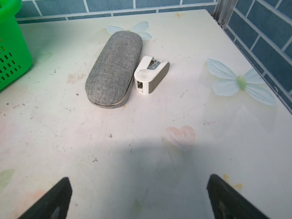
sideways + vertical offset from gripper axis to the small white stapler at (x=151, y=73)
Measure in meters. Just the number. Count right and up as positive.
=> 0.021, 0.031
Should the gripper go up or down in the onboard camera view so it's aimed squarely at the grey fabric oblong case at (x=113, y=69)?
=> up
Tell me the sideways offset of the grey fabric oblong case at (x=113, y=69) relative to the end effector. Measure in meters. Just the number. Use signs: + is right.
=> -0.033
